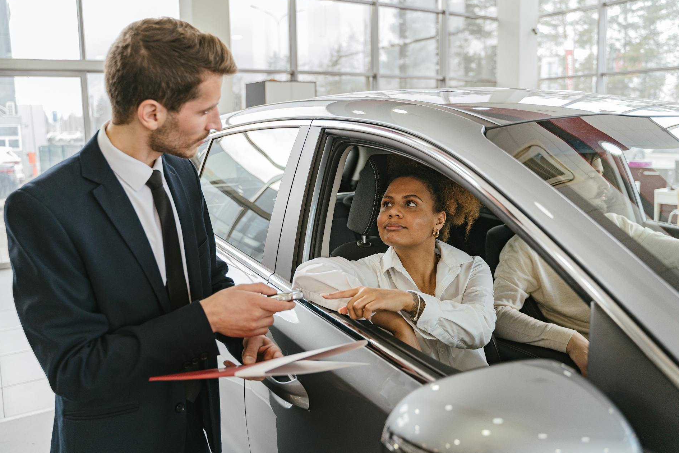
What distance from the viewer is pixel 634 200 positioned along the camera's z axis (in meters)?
1.13

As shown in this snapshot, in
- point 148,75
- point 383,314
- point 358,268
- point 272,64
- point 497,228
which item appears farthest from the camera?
point 272,64

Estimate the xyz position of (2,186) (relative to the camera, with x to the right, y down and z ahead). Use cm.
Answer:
(-428, -51, 715)

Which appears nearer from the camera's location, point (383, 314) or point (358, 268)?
point (383, 314)

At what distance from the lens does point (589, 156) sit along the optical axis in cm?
113

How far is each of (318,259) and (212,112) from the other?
0.49 metres

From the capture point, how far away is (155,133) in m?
1.06

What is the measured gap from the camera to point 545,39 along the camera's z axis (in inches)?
468

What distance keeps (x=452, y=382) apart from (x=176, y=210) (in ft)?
2.39

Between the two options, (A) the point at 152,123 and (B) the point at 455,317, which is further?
(B) the point at 455,317

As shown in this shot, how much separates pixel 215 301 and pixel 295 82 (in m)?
5.74

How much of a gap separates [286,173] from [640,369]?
1.01 metres

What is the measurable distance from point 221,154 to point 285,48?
773 centimetres

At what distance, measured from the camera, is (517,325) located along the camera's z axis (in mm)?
1549

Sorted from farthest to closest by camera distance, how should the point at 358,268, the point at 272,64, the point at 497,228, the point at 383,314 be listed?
the point at 272,64, the point at 497,228, the point at 358,268, the point at 383,314

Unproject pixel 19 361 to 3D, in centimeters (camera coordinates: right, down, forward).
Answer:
(-216, 92, 382)

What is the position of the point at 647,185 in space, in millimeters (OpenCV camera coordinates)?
(673, -90, 1233)

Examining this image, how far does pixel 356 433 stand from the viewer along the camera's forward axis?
1.08 meters

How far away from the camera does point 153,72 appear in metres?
1.01

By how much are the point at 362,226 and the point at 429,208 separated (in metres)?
0.20

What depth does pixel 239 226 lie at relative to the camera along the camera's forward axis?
5.95ft

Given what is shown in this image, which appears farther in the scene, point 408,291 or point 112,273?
point 408,291

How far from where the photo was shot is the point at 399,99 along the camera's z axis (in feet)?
4.39
